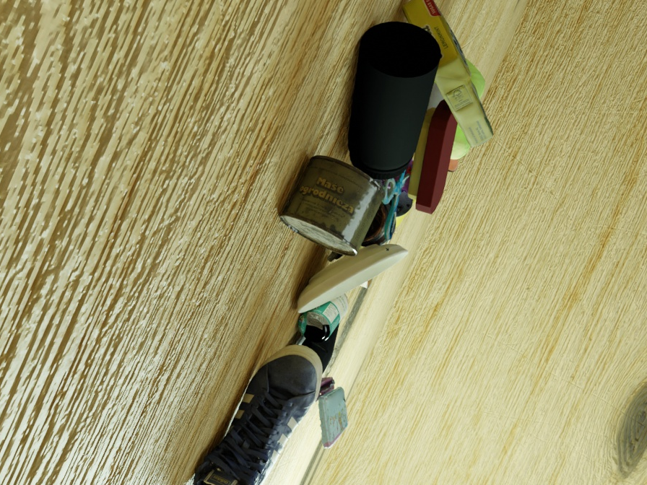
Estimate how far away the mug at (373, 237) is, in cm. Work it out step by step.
Opposite edges: (331, 261), (396, 198)
Actual span parallel to the image plane ≈ 13.4 cm
Span in pixels = sqrt((396 - 331)^2 + (261 - 198)^2) = 91 px
Focal length ≈ 660 px
Distance from the camera = focal length * actual span / span in pixels = 660 * 13.4 / 91 = 97.2 cm
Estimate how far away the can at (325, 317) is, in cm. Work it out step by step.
Opposite edges: (297, 328), (348, 305)
Actual span parallel to the image plane ≈ 8.9 cm
Span in pixels = sqrt((348 - 297)^2 + (328 - 305)^2) = 56 px
Distance from the camera = focal length * actual span / span in pixels = 660 * 8.9 / 56 = 104.9 cm
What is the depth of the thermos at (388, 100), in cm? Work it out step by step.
Opposite edges: (411, 23), (370, 176)
Actual span parallel to the image plane ≈ 18.5 cm
Span in pixels = sqrt((411 - 370)^2 + (176 - 23)^2) = 158 px
Distance from the camera = focal length * actual span / span in pixels = 660 * 18.5 / 158 = 77.3 cm
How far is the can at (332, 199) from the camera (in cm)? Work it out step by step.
Opposite edges: (294, 185), (372, 222)
Actual span parallel to the image plane ≈ 9.1 cm
Span in pixels = sqrt((372 - 294)^2 + (222 - 185)^2) = 86 px
Distance from the camera = focal length * actual span / span in pixels = 660 * 9.1 / 86 = 69.8 cm
